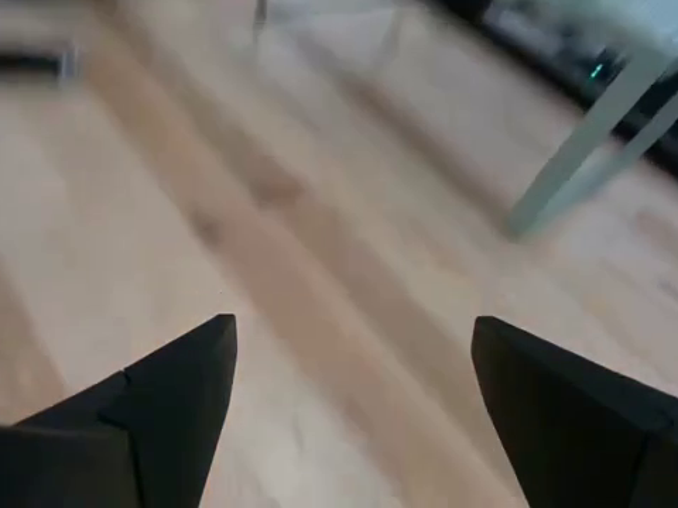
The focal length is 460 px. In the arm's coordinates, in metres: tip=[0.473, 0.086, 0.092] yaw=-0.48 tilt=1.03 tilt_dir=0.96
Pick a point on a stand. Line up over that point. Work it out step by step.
Stand: at (595, 127)
Going straight down, the gripper lands at: (285, 451)
Offset right in the picture ~ 0.150 m
Offset up in the picture ~ 0.155 m
Picture right, in the arm's axes = (cos(yaw), sin(yaw)) = (cos(-0.48), sin(-0.48)) = (0.887, -0.462)
Picture up, in the arm's axes = (-sin(yaw), cos(yaw)) = (0.462, 0.887)
Move = offset right * picture right + offset up * picture up = 0.150 * (0.887, -0.462) + 0.155 * (0.462, 0.887) = (0.205, 0.068) m
New position = tip + move = (0.473, 0.086) + (0.205, 0.068) = (0.678, 0.154) m
Distance to move = sqrt(0.205**2 + 0.068**2) = 0.216 m
Lined up before moving (within 0.02 m)? 0.216 >= 0.02, so no
